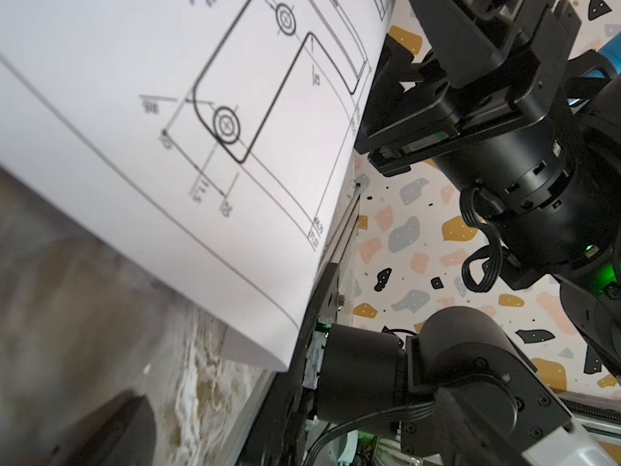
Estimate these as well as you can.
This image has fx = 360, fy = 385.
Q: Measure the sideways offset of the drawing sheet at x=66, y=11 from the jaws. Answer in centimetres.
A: 3.4 cm to the left
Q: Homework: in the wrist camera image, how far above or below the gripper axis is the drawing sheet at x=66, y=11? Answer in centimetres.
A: 8.8 cm up
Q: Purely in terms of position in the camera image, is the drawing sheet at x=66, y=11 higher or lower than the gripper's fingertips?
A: higher
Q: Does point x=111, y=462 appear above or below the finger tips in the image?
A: below
